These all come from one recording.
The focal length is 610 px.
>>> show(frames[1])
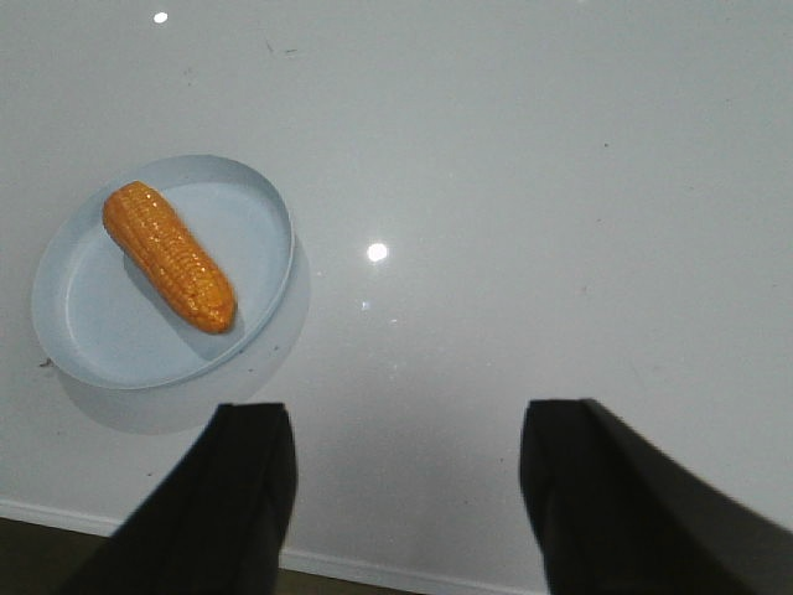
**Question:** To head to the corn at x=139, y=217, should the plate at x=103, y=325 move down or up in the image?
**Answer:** Up.

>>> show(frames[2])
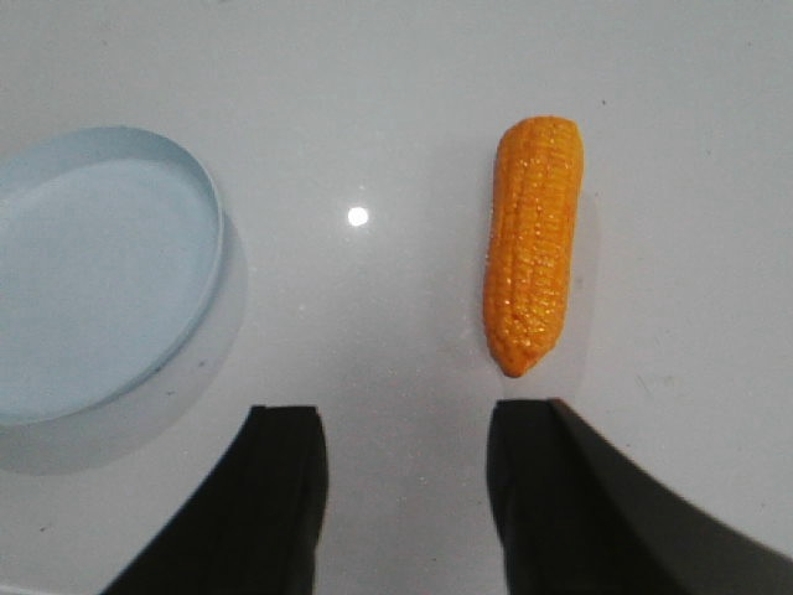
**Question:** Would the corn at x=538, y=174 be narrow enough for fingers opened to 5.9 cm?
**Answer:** Yep.

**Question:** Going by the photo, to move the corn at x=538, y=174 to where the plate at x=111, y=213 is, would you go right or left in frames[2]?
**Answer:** Left.

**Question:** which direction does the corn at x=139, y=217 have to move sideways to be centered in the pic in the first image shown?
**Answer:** Right.

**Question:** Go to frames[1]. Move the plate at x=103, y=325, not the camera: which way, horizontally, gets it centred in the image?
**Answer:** Right.

